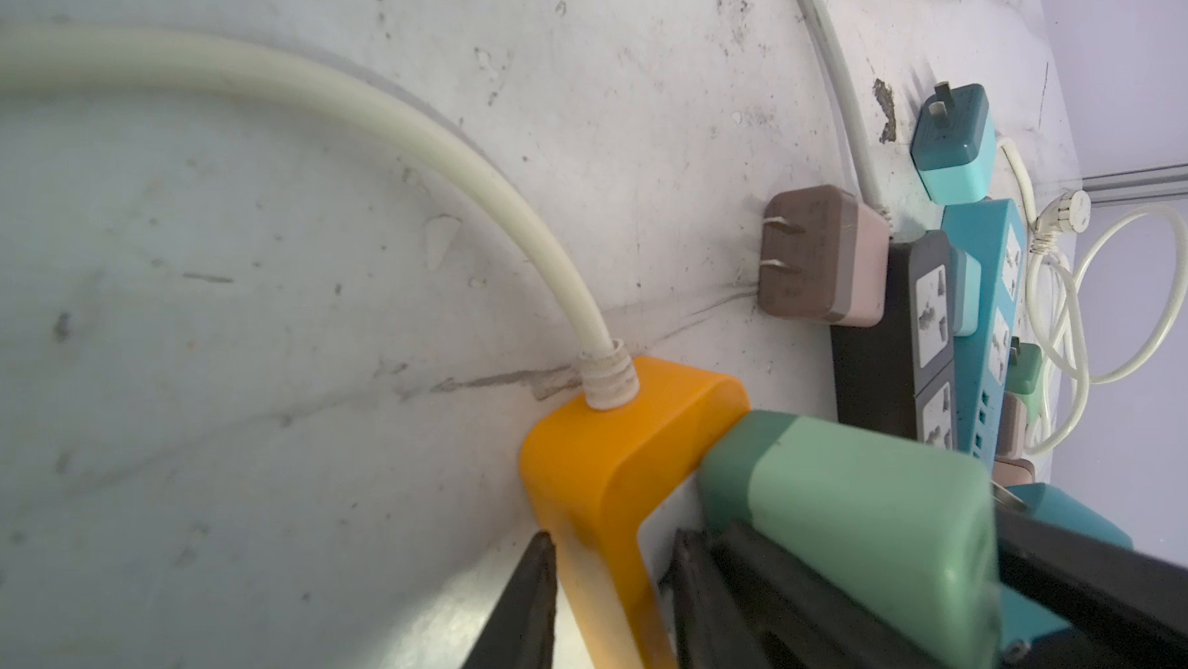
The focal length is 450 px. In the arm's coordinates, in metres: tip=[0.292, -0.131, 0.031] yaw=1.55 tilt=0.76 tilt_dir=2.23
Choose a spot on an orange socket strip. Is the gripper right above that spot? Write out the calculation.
Orange socket strip: at (612, 458)
Where the gripper would land: (614, 563)
Error right in the image ≈ -0.004 m
Error up in the image ≈ 0.023 m
Image right, in the arm's axes = (cos(yaw), sin(yaw)) = (cos(1.55), sin(1.55)) = (0.021, 1.000)
Image up, in the arm's axes = (-sin(yaw), cos(yaw)) = (-1.000, 0.021)
Move = error right × image right + error up × image up = -0.004 × (0.021, 1.000) + 0.023 × (-1.000, 0.021) = (-0.023, -0.004) m
Target = tip + move = (0.292, -0.131) + (-0.023, -0.004) = (0.269, -0.135) m
Length of the move = √((-0.023)² + (-0.004)²) = 0.023 m
Lined up (within 0.02 m)? 0.023 ≥ 0.02, so no
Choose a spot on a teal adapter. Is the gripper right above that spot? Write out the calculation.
Teal adapter: at (950, 142)
Where the gripper would land: (614, 563)
Error right in the image ≈ 0.218 m
Error up in the image ≈ 0.126 m
Image right, in the arm's axes = (cos(yaw), sin(yaw)) = (cos(1.55), sin(1.55)) = (0.021, 1.000)
Image up, in the arm's axes = (-sin(yaw), cos(yaw)) = (-1.000, 0.021)
Move = error right × image right + error up × image up = 0.218 × (0.021, 1.000) + 0.126 × (-1.000, 0.021) = (-0.121, 0.221) m
Target = tip + move = (0.292, -0.131) + (-0.121, 0.221) = (0.171, 0.090) m
Length of the move = √((-0.121)² + 0.221²) = 0.252 m
Lined up (within 0.02 m)? 0.252 ≥ 0.02, so no
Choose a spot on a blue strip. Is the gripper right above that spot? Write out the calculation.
Blue strip: at (989, 288)
Where the gripper would land: (614, 563)
Error right in the image ≈ 0.255 m
Error up in the image ≈ 0.055 m
Image right, in the arm's axes = (cos(yaw), sin(yaw)) = (cos(1.55), sin(1.55)) = (0.021, 1.000)
Image up, in the arm's axes = (-sin(yaw), cos(yaw)) = (-1.000, 0.021)
Move = error right × image right + error up × image up = 0.255 × (0.021, 1.000) + 0.055 × (-1.000, 0.021) = (-0.050, 0.256) m
Target = tip + move = (0.292, -0.131) + (-0.050, 0.256) = (0.242, 0.125) m
Length of the move = √((-0.050)² + 0.256²) = 0.261 m
Lined up (within 0.02 m)? 0.261 ≥ 0.02, so no
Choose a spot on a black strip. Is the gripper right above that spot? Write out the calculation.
Black strip: at (886, 355)
Where the gripper would land: (614, 563)
Error right in the image ≈ 0.136 m
Error up in the image ≈ 0.030 m
Image right, in the arm's axes = (cos(yaw), sin(yaw)) = (cos(1.55), sin(1.55)) = (0.021, 1.000)
Image up, in the arm's axes = (-sin(yaw), cos(yaw)) = (-1.000, 0.021)
Move = error right × image right + error up × image up = 0.136 × (0.021, 1.000) + 0.030 × (-1.000, 0.021) = (-0.027, 0.137) m
Target = tip + move = (0.292, -0.131) + (-0.027, 0.137) = (0.265, 0.006) m
Length of the move = √((-0.027)² + 0.137²) = 0.140 m
Lined up (within 0.02 m)? 0.140 ≥ 0.02, so no
